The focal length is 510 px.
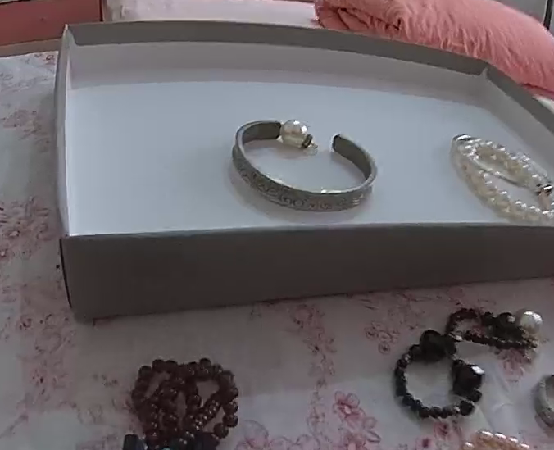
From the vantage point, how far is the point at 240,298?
0.525 feet

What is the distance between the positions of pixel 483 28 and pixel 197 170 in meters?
1.25

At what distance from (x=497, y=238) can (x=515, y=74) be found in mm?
1266

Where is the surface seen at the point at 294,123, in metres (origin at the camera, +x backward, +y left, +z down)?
(-0.246, -0.010, -0.050)

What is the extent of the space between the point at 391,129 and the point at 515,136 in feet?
0.42

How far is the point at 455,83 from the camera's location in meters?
0.38

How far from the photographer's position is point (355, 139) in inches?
10.74

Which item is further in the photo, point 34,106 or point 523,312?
point 34,106

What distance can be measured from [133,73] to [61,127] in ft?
0.36

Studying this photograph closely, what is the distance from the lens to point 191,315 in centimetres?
15.7

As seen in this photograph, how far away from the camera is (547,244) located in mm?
194

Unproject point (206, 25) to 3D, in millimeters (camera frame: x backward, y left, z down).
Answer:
(-303, 38, -129)

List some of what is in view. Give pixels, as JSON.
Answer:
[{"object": "dark red bead strand", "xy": [183, 399]}]

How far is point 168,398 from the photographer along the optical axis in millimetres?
130

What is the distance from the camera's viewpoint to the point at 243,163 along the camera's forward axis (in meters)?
0.21

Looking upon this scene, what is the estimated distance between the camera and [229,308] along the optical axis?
0.16m

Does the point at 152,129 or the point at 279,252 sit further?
the point at 152,129

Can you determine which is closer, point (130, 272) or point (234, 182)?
point (130, 272)
